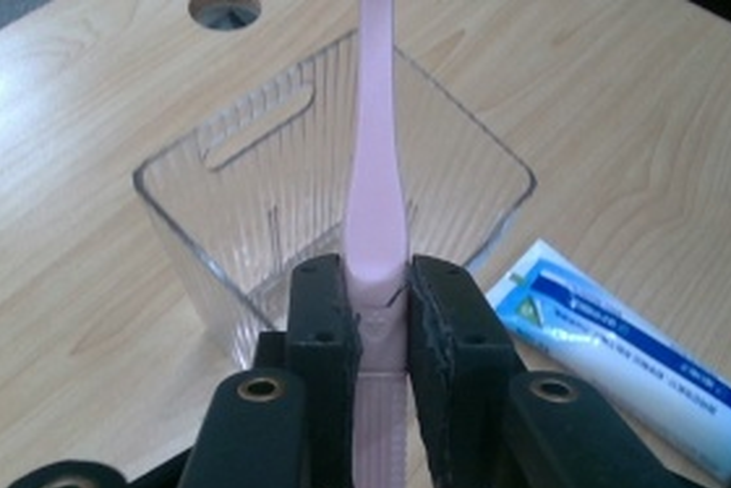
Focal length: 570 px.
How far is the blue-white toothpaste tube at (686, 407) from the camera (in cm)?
26.0
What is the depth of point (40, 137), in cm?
32.6
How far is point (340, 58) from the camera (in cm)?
21.6
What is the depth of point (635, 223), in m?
0.329
